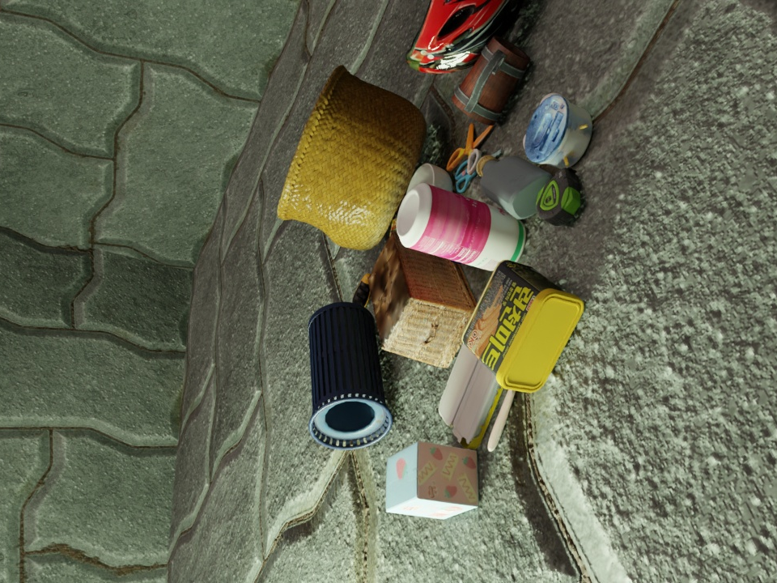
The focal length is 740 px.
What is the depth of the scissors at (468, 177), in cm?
118.9
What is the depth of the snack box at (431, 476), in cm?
100.5
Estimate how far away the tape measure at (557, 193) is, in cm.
93.9
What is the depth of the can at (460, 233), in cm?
101.8
